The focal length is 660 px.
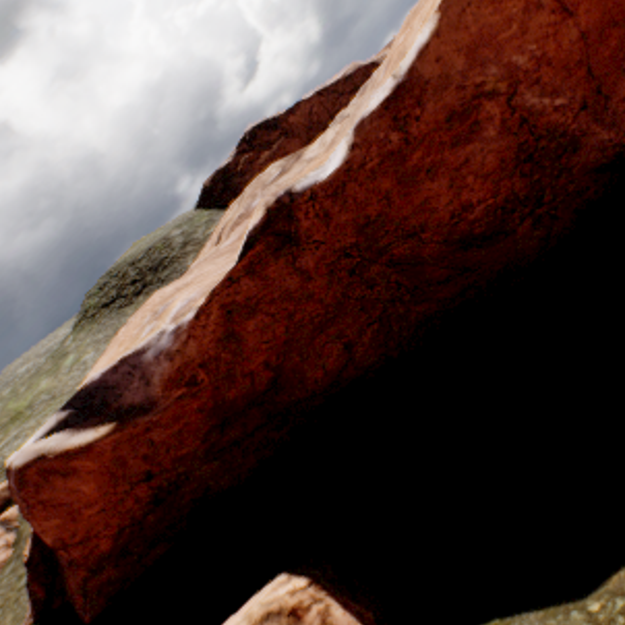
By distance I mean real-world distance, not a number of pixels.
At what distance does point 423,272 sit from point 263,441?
754 centimetres

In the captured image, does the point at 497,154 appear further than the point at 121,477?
No

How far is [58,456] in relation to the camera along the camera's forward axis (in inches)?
768

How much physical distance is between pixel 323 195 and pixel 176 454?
29.5ft

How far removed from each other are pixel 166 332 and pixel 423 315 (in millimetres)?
7600

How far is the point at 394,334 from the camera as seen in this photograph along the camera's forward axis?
20.4m

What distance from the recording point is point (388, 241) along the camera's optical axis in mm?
18071

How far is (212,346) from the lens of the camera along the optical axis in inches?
728

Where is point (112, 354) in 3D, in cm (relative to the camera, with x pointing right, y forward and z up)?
(-605, 2105, -120)

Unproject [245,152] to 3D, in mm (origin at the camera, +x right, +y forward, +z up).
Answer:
(-6459, 65160, 16079)

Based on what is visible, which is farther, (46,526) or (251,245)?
(46,526)

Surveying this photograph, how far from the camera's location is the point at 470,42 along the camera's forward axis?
15704 mm

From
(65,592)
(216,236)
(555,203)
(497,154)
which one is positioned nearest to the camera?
(497,154)

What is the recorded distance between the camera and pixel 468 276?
64.2ft

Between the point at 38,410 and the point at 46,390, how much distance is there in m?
4.72

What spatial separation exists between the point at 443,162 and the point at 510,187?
2.14 meters

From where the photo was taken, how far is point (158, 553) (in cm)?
2213

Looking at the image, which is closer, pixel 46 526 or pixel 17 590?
pixel 46 526

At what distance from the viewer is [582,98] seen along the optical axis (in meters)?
16.8

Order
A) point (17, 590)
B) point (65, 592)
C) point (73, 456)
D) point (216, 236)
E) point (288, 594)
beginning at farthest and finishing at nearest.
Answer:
point (216, 236) > point (17, 590) > point (65, 592) > point (73, 456) > point (288, 594)

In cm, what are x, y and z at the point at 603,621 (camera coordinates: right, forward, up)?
(462, 1046, -484)

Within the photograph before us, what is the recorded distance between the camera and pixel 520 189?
17.6m

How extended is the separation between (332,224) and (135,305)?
43232 mm
